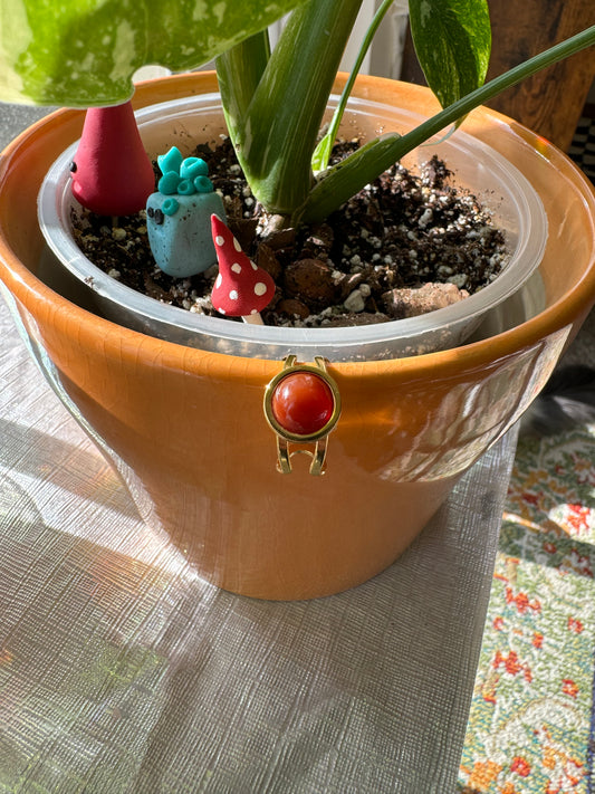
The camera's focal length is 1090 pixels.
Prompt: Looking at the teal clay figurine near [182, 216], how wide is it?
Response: Roughly 2.1cm.

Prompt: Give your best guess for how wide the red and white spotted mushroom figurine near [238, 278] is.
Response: Roughly 1.4cm.

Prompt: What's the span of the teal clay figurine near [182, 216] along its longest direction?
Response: Roughly 3.5cm.

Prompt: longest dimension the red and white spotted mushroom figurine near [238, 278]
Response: Roughly 2.9cm.

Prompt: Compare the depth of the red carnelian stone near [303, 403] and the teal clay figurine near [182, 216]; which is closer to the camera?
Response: The red carnelian stone.

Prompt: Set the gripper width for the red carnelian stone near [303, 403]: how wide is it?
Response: Roughly 1.4cm.

